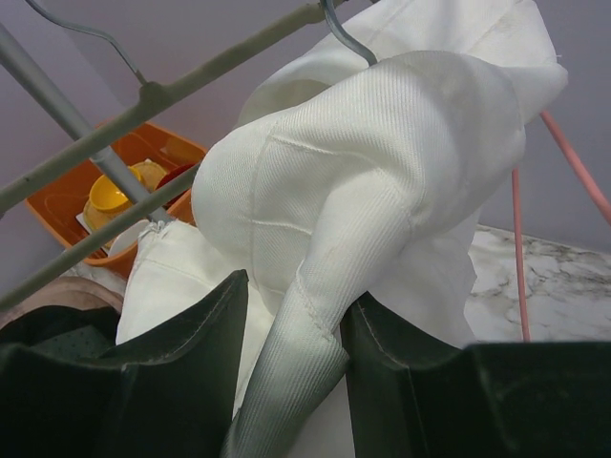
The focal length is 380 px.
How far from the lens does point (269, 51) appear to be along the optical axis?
56.8cm

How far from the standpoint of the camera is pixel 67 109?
1.041ft

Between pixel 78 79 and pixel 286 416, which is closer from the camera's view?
pixel 286 416

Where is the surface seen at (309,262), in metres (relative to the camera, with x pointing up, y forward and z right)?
(-0.009, 0.112, 0.001)

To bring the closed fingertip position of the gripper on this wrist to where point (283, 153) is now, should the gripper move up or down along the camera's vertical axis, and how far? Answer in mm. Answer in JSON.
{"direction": "up", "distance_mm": 48}

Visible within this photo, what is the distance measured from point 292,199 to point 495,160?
0.076 m

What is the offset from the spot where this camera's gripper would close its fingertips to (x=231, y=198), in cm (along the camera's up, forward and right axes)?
(3.3, 1.1, -2.6)

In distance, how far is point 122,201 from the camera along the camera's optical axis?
77.2 cm

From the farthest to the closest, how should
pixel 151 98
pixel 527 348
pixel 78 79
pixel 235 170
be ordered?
pixel 78 79
pixel 151 98
pixel 235 170
pixel 527 348

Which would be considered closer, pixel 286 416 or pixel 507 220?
pixel 286 416

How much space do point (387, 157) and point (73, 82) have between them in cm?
94.3

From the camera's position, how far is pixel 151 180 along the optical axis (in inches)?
31.49

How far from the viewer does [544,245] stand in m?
0.599

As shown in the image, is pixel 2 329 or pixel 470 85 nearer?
pixel 470 85

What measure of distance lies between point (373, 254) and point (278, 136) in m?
0.057

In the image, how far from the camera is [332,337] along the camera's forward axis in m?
0.106

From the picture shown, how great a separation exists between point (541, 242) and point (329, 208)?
61.3cm

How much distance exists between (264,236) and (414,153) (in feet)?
0.241

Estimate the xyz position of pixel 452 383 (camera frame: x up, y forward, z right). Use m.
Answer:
(-0.017, 0.042, 0.016)

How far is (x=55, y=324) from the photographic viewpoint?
0.637m

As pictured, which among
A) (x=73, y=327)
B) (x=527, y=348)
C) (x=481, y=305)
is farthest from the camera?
(x=73, y=327)

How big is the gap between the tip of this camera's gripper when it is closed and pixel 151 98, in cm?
14.9

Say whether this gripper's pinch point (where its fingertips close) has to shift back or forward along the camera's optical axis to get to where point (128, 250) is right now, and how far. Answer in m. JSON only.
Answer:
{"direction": "forward", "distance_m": 0.423}

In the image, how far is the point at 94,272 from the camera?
2.187 ft

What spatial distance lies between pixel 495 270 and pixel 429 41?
1.705 feet

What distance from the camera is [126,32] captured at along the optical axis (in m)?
0.689

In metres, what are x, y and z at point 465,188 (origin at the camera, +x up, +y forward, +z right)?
(0.015, 0.129, 0.054)
